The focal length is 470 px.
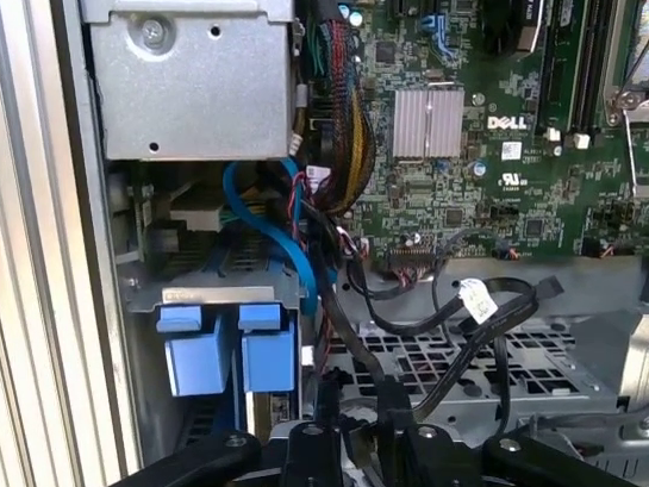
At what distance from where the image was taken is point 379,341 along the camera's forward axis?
337mm

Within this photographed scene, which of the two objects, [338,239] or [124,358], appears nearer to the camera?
[124,358]

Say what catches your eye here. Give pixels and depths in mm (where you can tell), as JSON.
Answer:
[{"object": "grey power supply", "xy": [193, 58], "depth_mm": 152}, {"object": "motherboard", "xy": [473, 141], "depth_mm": 309}, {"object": "disk", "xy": [264, 356], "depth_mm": 192}, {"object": "blue cable", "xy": [284, 236]}]

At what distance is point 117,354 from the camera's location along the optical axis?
176 millimetres

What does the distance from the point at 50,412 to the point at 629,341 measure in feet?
1.36

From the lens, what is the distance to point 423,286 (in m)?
0.35

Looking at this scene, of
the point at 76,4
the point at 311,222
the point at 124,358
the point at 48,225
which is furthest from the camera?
the point at 48,225

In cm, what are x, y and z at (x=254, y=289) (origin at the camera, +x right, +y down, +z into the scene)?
(-2.8, 1.8, 18.5)

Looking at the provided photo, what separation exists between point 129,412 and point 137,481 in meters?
0.11

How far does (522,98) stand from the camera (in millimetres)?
303

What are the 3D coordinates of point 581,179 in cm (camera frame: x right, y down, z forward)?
(17.5, -4.4, 32.1)

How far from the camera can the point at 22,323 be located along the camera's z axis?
34.8cm

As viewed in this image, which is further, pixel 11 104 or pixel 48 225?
pixel 48 225

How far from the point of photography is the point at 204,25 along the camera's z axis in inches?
5.90

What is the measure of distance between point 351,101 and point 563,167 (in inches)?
6.99

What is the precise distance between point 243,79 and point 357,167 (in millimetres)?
90

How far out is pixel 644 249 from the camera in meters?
0.34

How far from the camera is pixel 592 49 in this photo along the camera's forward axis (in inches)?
11.01
